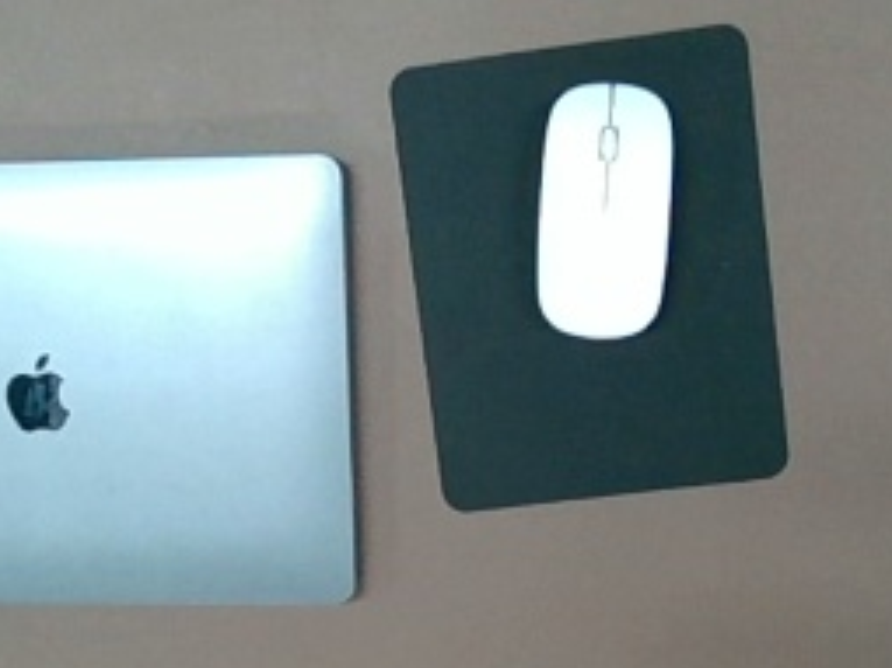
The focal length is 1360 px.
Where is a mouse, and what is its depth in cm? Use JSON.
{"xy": [603, 208], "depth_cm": 60.4}
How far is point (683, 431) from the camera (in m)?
0.64
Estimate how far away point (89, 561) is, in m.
0.66
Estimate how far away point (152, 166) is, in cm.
62.5
